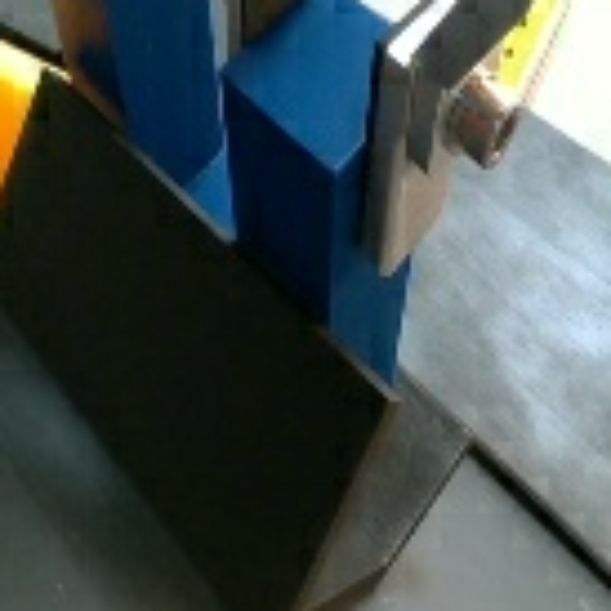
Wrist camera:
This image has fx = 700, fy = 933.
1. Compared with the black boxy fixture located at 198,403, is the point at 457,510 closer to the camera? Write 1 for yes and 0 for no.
0
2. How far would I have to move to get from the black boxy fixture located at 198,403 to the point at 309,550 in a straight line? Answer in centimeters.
3.5 cm.
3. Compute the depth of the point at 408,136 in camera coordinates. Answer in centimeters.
11.4 cm.
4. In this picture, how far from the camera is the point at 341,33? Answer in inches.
5.4 in.
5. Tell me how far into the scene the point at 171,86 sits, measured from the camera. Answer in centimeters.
18.2 cm.
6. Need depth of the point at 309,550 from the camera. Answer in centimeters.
14.1 cm.
